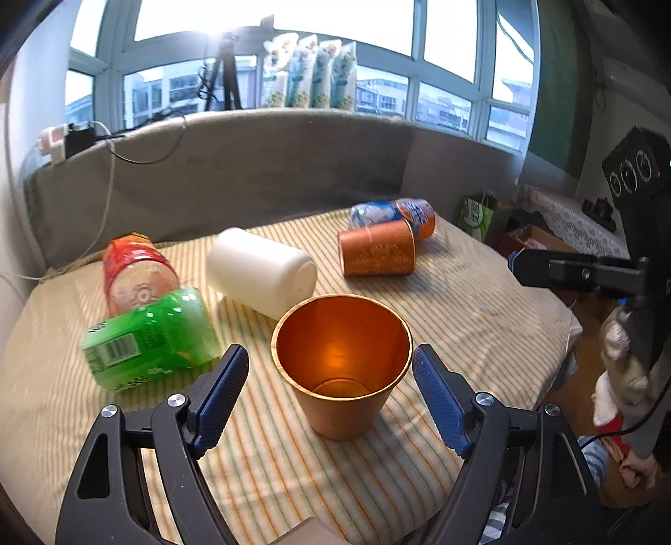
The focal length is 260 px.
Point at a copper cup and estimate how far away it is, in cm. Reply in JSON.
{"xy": [383, 248], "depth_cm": 27.9}
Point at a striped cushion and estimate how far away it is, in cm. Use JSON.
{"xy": [271, 473], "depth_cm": 12.9}
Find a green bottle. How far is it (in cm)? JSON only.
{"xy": [131, 349], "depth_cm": 14.4}
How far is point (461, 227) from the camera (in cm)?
74.2
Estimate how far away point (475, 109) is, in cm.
141.3
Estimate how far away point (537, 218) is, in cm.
82.5
